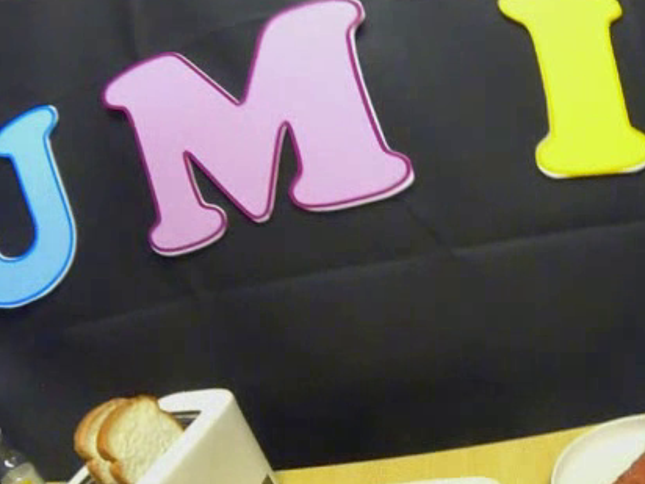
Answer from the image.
- Let me know whether the point at 371,314 is farther from the camera than 40 inches.
A) Yes
B) No
- B
- Say the depth of the small bottle located at 18,476.
A) 10.9 inches
B) 21.8 inches
C) 5.4 inches
D) 43.8 inches
- B
- Can you estimate how far the point at 537,440 is from the small bottle located at 18,476?
A) 27.8 inches
B) 14.6 inches
C) 53.2 inches
D) 7.6 inches
- A
- Compare the depth of the point at 537,440 and the point at 115,259; which is closer to the camera?
A) the point at 115,259
B) the point at 537,440
- B
- How long would a straight line from the point at 115,259 to the point at 619,249 be?
A) 26.9 inches
B) 58.7 inches
- A
- Which lies at a shorter distance from the camera: the point at 113,173 or the point at 619,249?
A) the point at 619,249
B) the point at 113,173
- A
- The point at 13,464 — depth?
A) 22.2 inches
B) 40.8 inches
C) 74.8 inches
- A
- I'd like the distance from the camera to the point at 234,132.
A) 8.9 inches
B) 17.6 inches
C) 12.5 inches
D) 24.6 inches
- D
